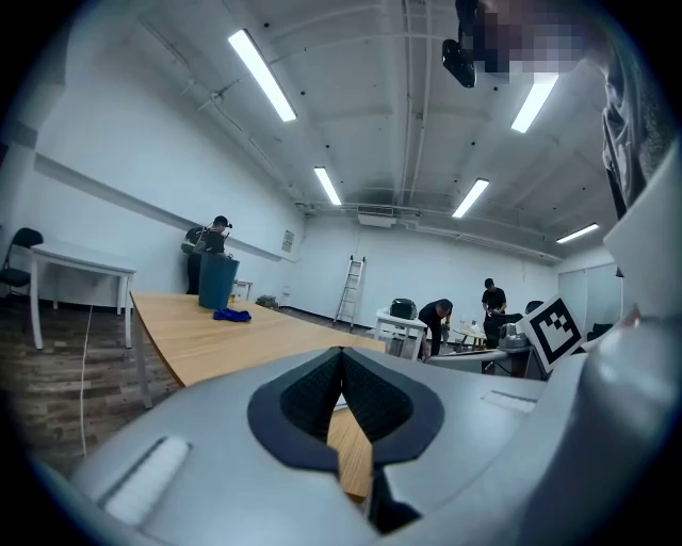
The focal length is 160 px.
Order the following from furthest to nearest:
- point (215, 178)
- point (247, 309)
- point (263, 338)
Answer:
point (215, 178) → point (247, 309) → point (263, 338)

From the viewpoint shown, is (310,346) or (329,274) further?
(329,274)

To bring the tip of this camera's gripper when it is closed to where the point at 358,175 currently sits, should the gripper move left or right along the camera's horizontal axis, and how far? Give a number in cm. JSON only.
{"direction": "right", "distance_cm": 40.6}

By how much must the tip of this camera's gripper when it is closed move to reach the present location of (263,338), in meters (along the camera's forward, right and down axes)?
(0.464, -0.310, 0.228)

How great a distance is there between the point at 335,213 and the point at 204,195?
3.52 metres

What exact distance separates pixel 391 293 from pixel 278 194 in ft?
12.43

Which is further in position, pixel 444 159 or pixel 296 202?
pixel 296 202

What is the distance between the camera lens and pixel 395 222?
3934mm

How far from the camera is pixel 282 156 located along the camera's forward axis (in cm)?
275.5

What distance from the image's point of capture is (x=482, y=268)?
11.449ft

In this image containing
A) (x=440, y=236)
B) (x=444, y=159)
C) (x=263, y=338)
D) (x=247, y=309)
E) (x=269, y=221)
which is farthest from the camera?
(x=440, y=236)

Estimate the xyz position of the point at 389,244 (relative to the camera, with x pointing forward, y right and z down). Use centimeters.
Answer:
(429.1, 136.5, -64.0)

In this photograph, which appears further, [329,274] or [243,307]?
[329,274]

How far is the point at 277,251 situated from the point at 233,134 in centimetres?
275.9

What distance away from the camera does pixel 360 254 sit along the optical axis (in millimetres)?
4440

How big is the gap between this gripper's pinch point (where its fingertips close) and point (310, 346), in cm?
59.1

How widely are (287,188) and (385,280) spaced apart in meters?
3.42

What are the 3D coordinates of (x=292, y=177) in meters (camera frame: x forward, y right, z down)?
(3.386, -1.104, -2.111)

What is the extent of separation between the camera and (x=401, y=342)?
255.2 cm

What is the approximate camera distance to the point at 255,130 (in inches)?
81.13

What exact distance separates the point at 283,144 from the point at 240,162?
87.6 cm

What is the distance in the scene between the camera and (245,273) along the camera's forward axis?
10.502 feet

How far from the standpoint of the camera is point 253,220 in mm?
3051

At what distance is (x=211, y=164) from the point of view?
187.7cm

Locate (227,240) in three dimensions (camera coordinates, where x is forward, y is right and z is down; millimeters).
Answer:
(2648, -2114, -517)

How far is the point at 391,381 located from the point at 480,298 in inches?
197.08

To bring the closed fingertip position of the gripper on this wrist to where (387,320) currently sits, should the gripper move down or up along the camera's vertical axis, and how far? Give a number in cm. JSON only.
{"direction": "down", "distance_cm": 56.0}
